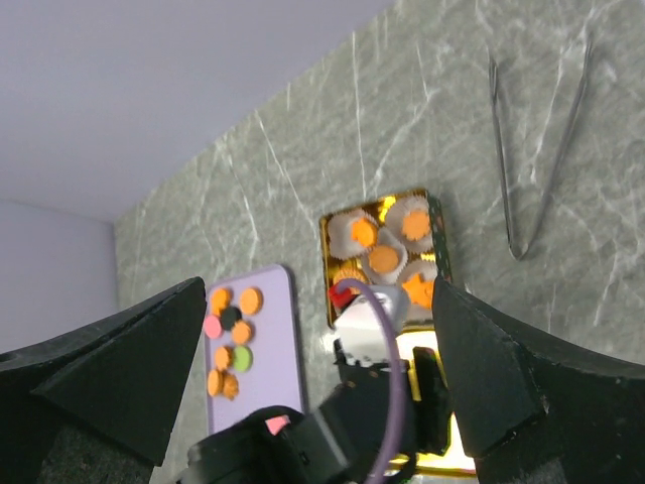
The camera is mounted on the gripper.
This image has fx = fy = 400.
Taking depth into account, what's the distance between the spot at (331, 222) and the spot at (247, 121)? Roughly is fine. Write numbers in words.

thirty-four centimetres

how far between the spot at (199, 184) and the spot at (291, 127)
Roughly is fine. Write numbers in words.

twenty-six centimetres

Tell me how far into the scene the spot at (291, 127) sits, measured from the camera. Roughly is fine. Write numbers in words.

seventy-three centimetres

Compared with the spot at (242, 98), is the spot at (455, 155) closer to the camera? True or false?

true

The spot at (331, 222) and the spot at (247, 121): which is further from the camera?

the spot at (247, 121)

Say the depth of the spot at (199, 184). Roughly is fine. Write numbers in words.

eighty-six centimetres

Can you measure the spot at (32, 417) to the spot at (455, 155)? Roughly is fine. Write numbers in words.

fifty-five centimetres

